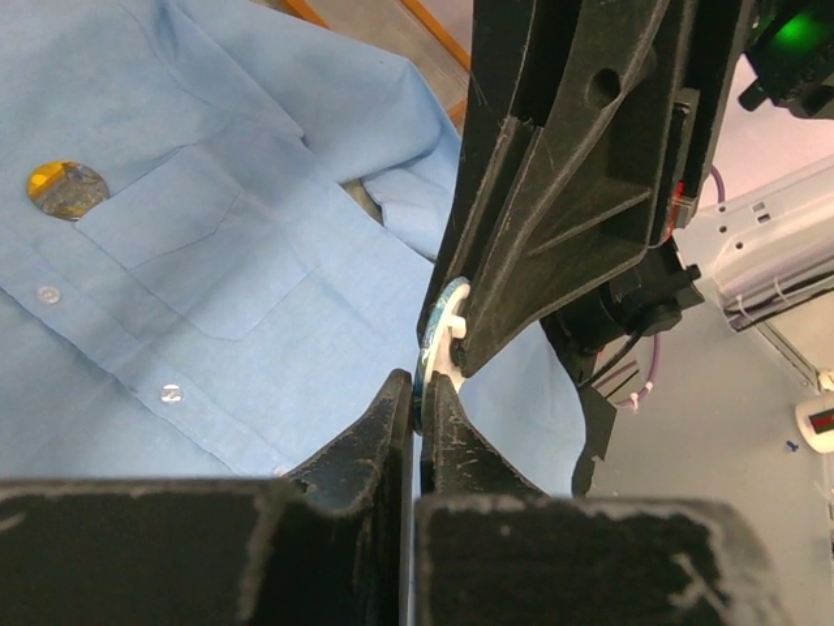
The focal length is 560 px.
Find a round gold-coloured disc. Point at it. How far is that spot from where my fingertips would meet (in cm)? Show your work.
Where the fingertips would meet: at (424, 382), depth ~ 14.9 cm
Round gold-coloured disc: at (67, 189), depth ~ 35.7 cm
Forward = object depth - fingertip depth = 35.7 - 14.9 = 20.8 cm
Right of the fingertips ~ -23.8 cm
Down from the fingertips ~ -9.9 cm
Total distance = sqrt(forward**2 + right**2 + down**2) = sqrt(20.8**2 + (-23.8)**2 + (-9.9)**2) = 33.1 cm
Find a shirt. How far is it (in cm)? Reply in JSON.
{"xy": [158, 287], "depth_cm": 36.1}
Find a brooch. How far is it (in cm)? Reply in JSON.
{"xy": [442, 333], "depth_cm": 14.5}
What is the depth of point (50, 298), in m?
0.322
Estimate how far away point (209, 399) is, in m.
0.353
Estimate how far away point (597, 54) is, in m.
0.134
